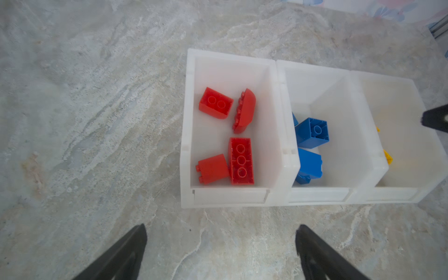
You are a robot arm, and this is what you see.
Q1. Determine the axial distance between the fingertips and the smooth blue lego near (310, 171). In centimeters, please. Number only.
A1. 11.0

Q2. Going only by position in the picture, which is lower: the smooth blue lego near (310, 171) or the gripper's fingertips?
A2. the gripper's fingertips

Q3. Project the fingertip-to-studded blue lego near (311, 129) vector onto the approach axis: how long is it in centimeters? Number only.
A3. 16.0

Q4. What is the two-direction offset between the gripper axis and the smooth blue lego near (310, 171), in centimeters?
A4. right 12.1, down 4.2

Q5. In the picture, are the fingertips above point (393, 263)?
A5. yes

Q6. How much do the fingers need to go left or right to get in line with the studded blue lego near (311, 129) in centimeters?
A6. right 13.9

